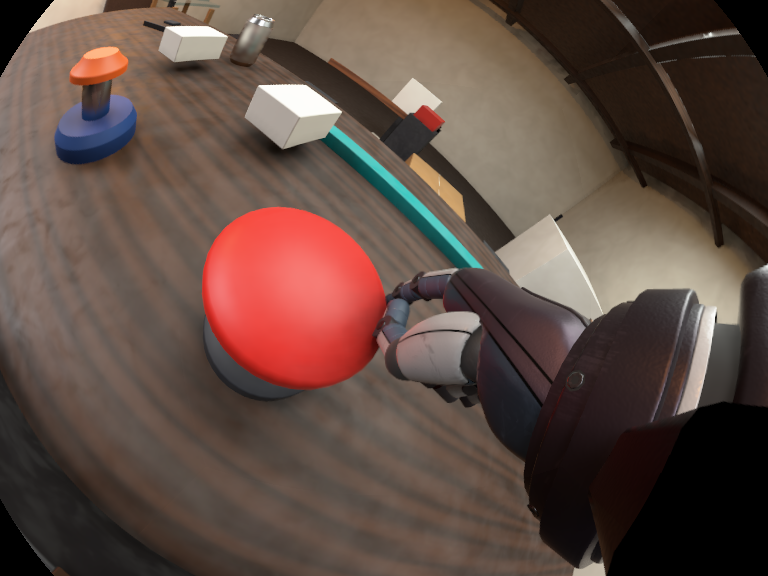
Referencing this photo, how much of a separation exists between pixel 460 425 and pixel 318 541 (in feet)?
0.66

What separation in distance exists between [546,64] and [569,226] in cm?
270.1

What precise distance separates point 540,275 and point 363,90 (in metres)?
4.06

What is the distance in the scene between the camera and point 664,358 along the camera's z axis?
0.02 metres

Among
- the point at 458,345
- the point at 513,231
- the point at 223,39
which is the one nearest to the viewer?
the point at 458,345

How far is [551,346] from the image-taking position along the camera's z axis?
0.05 m

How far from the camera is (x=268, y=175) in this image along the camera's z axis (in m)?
0.27

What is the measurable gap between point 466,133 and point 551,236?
9.375 ft

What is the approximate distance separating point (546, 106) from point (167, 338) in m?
4.86

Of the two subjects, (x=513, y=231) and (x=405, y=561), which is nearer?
(x=405, y=561)

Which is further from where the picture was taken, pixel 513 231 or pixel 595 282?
pixel 513 231

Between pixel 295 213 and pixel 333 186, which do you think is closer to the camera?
pixel 295 213

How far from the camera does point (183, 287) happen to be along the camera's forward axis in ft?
0.53

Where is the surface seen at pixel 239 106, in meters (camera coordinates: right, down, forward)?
(-0.225, -0.282, 0.299)

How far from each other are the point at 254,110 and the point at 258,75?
0.28m

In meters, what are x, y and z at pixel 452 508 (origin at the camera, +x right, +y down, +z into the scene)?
(0.072, 0.232, 0.203)

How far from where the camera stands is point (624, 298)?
6.174 feet

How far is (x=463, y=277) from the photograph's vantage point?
0.342 ft

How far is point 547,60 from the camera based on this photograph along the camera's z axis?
2.42 metres

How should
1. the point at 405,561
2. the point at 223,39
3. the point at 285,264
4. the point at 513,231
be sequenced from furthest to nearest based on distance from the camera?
1. the point at 513,231
2. the point at 223,39
3. the point at 405,561
4. the point at 285,264

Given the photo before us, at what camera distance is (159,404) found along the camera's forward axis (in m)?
0.12

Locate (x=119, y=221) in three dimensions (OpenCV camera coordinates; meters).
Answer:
(-0.224, -0.056, 0.138)

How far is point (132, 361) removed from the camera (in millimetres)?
114
